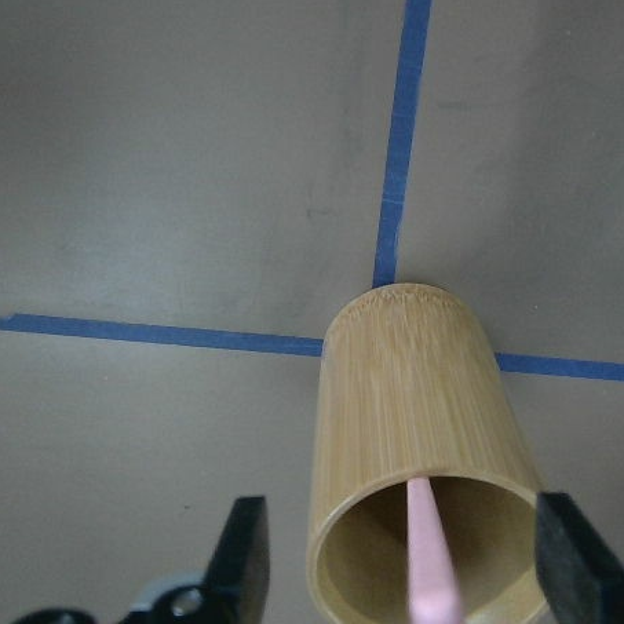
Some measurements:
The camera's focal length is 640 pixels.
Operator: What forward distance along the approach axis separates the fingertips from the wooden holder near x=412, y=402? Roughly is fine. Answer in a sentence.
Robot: Looking down the gripper's axis, the fingertips are behind the wooden holder near x=412, y=402 by 5 centimeters.
